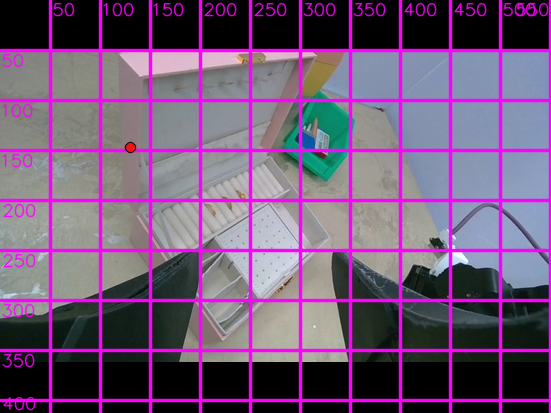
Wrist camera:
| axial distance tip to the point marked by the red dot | 0.127 metres |
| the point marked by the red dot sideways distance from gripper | Left: 0.126 metres |
